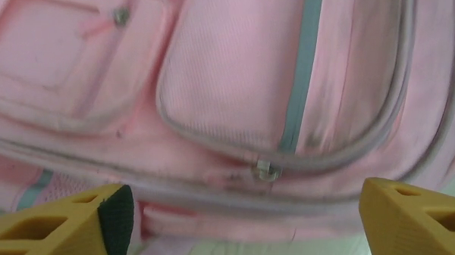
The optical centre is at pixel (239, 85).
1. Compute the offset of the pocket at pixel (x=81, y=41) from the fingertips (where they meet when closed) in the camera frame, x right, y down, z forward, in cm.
-11.4, -6.5, 11.7
